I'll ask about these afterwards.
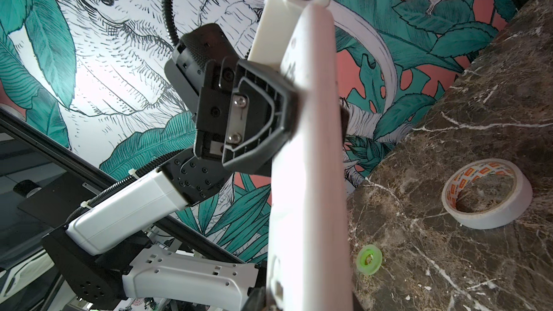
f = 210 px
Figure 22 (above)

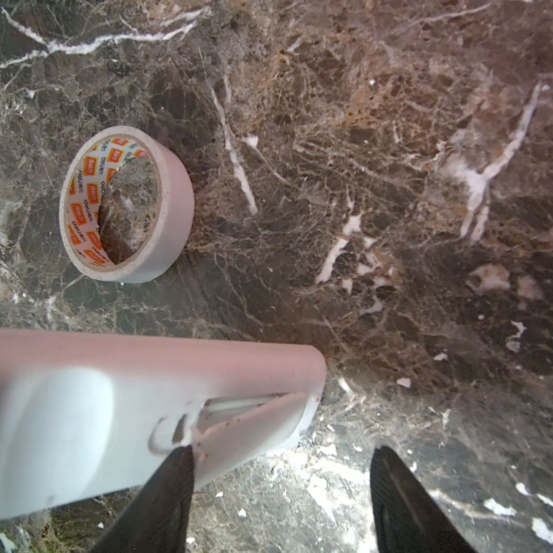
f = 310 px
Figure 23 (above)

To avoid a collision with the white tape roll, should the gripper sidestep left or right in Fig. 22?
left

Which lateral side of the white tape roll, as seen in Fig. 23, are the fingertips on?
right

